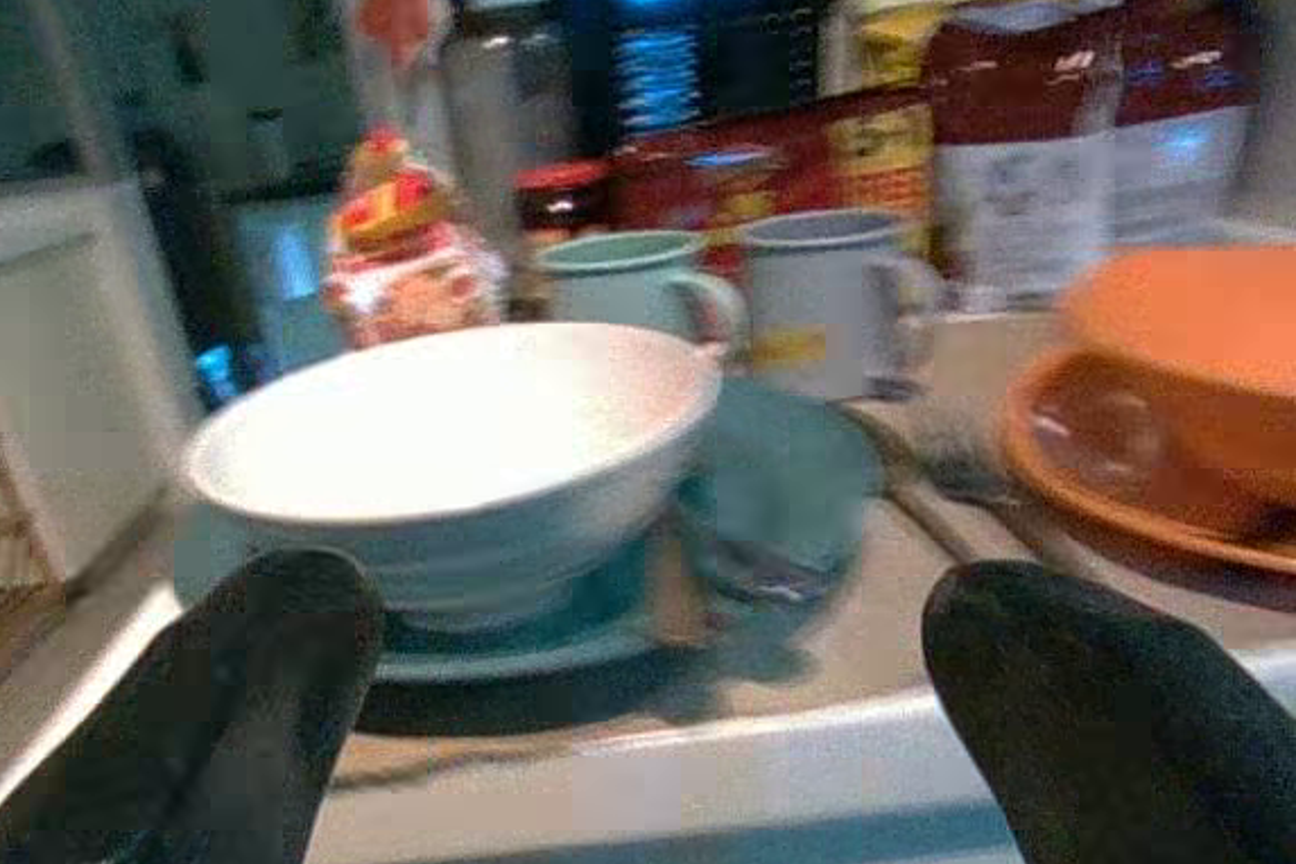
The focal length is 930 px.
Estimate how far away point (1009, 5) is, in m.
0.514
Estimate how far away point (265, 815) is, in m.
0.073
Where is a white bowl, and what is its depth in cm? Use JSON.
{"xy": [485, 460], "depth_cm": 32.0}
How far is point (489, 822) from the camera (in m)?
0.247
